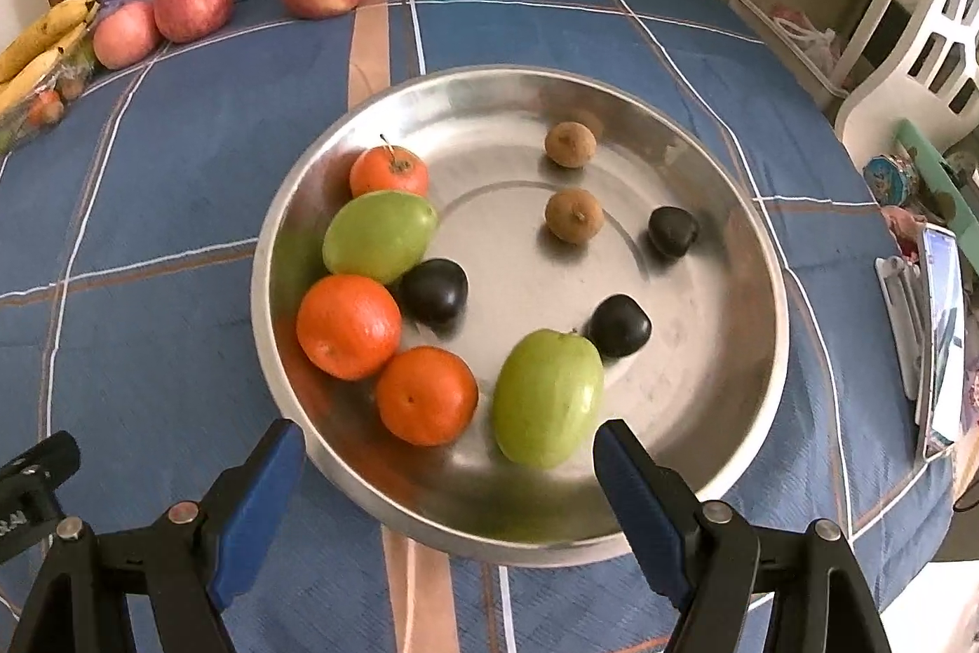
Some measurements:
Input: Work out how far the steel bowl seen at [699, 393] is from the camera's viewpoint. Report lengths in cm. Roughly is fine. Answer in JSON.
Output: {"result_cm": 16}
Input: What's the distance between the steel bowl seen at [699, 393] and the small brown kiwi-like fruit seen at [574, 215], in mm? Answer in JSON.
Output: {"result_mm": 95}
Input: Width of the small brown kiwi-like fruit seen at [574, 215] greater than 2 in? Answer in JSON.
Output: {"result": false}
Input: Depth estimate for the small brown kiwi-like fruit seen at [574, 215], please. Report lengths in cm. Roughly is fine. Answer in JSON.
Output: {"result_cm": 18}
